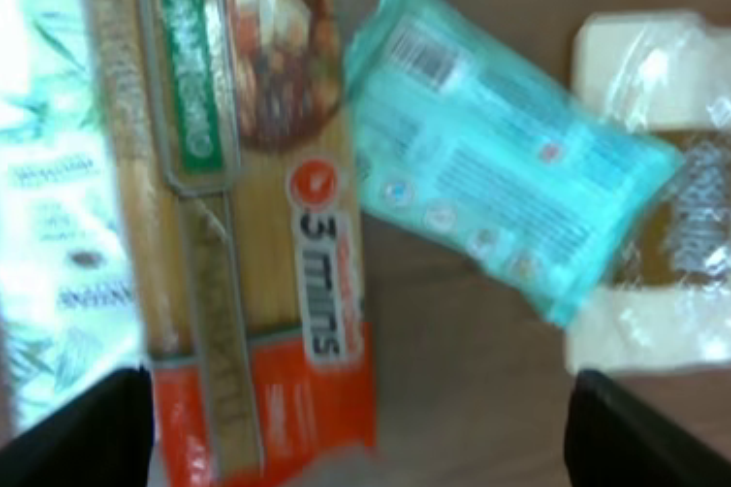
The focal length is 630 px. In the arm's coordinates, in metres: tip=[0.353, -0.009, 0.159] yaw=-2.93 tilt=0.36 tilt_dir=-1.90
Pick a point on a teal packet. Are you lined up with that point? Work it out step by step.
Teal packet: pixel (495, 171)
Going straight down, the gripper lands at: (293, 237)
Offset right in the picture ~ 0.076 m
Offset up in the picture ~ 0.019 m
Picture right, in the arm's axes = (cos(yaw), sin(yaw)) = (cos(-2.93), sin(-2.93)) = (-0.978, -0.210)
Picture up, in the arm's axes = (-sin(yaw), cos(yaw)) = (0.210, -0.978)
Move = offset right * picture right + offset up * picture up = 0.076 * (-0.978, -0.210) + 0.019 * (0.210, -0.978) = (-0.070, -0.035) m
Target = tip + move = (0.353, -0.009) + (-0.070, -0.035) = (0.283, -0.044) m
Distance to move = sqrt((-0.070)**2 + (-0.035)**2) = 0.078 m
Lined up (within 0.02 m)? 0.078 >= 0.02, so no
